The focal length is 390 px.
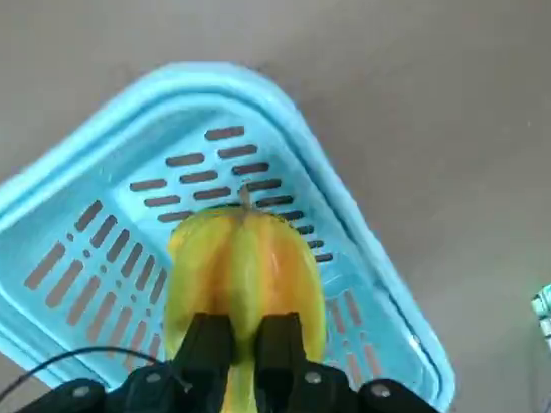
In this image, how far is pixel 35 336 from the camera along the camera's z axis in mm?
247

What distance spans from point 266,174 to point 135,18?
0.179 meters

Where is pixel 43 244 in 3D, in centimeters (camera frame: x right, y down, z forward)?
(-16.8, 2.8, 27.7)

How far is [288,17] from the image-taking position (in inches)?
13.07

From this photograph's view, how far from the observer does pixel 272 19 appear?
0.332m

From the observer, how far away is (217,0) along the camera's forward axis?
0.322 metres

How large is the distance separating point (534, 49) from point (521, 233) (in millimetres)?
202

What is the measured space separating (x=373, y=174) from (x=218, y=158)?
158mm

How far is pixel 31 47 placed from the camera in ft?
1.072

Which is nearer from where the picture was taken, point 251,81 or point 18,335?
point 251,81

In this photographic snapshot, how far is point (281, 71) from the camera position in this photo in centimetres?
35.1

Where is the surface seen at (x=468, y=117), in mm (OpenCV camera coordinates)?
(189, -88, 382)

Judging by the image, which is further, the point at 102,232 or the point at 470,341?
the point at 470,341

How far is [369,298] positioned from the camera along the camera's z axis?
1.255 ft

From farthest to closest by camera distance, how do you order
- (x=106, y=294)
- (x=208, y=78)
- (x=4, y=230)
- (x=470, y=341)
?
1. (x=470, y=341)
2. (x=106, y=294)
3. (x=4, y=230)
4. (x=208, y=78)

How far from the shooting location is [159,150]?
368 mm

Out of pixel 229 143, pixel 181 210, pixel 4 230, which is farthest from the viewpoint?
pixel 181 210

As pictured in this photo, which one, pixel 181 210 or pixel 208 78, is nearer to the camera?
pixel 208 78

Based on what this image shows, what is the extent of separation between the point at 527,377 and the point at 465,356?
0.380 ft

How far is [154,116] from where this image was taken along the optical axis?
0.182 meters

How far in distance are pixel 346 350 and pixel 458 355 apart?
24.7cm

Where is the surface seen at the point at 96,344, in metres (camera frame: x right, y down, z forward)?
(-0.132, 0.101, 0.282)

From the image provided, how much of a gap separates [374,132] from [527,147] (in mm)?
164
